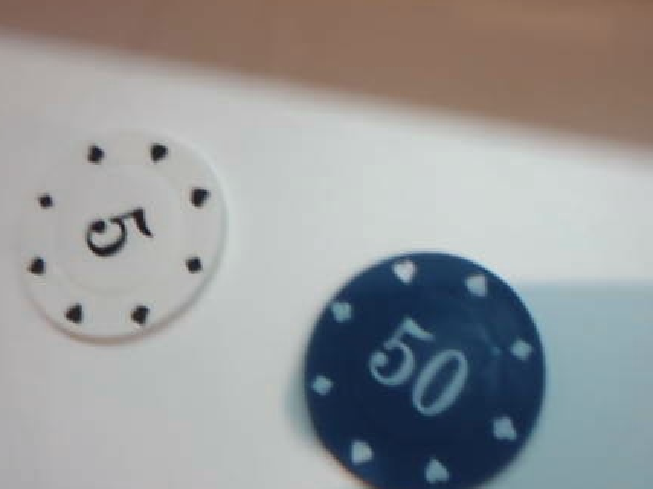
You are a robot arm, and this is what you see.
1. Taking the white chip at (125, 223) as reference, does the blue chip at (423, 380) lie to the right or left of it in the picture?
Right.
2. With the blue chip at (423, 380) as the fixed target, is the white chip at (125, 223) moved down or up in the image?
Down.
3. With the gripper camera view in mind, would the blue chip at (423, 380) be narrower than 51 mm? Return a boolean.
True
